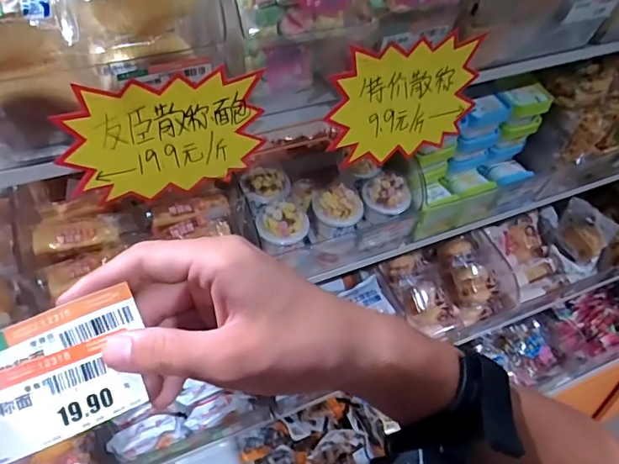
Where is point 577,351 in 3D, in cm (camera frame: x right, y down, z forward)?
(67.1, 30.0, 124.8)

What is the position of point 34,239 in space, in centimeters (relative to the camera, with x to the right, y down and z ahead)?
(-31.2, 0.8, 56.5)

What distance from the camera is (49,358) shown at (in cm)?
21.9

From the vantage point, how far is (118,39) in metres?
0.417

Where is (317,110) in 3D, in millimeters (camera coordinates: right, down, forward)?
(9, -136, 556)

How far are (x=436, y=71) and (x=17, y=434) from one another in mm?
497

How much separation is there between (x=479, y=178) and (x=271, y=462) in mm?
638

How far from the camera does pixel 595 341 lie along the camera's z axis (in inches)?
51.18

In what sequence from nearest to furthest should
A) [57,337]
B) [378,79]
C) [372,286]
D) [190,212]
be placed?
[57,337] < [378,79] < [190,212] < [372,286]

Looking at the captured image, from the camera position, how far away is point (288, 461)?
922 mm

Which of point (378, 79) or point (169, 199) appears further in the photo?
point (169, 199)

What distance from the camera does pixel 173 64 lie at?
0.426 m

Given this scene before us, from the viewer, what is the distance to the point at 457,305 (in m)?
0.972

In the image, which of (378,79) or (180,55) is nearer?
(180,55)

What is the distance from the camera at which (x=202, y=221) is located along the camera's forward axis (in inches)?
22.62

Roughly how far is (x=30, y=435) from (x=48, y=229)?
16.44 inches

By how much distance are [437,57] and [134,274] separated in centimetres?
42.6

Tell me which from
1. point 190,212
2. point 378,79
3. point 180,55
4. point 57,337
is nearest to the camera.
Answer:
point 57,337

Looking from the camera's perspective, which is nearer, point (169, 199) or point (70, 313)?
point (70, 313)

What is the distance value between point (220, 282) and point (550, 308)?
4.052 ft

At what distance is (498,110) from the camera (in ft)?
2.295

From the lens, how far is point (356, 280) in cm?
96.6

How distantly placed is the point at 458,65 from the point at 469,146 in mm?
220
